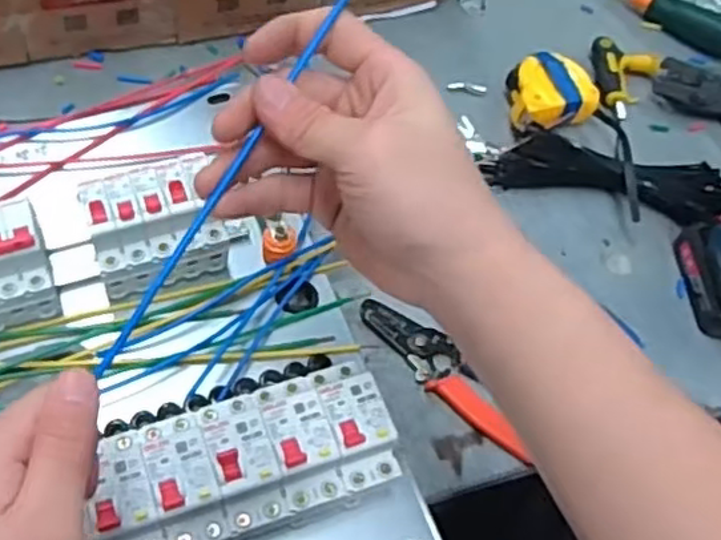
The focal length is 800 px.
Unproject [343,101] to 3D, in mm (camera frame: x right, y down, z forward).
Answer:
(-9, -78, 369)

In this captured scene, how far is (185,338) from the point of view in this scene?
565mm

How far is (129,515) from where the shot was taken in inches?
16.63

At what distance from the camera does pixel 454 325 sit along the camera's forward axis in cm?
34.9

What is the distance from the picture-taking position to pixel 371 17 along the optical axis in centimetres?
72.9

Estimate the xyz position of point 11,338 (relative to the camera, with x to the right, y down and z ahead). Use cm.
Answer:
(-24.3, 4.8, 53.2)

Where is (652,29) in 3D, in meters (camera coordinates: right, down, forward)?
(0.277, -0.232, 0.801)

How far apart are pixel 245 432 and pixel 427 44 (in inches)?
16.69

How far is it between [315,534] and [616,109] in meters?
0.448

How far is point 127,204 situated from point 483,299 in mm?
277

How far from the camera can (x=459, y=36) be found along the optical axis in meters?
0.749

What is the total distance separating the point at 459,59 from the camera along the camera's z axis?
2.388 feet

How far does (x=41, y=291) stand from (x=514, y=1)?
1.737 ft

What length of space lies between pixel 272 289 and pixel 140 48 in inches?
11.20

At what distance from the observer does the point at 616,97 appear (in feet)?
2.387

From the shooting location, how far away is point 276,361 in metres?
0.554

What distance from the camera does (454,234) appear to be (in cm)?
32.5
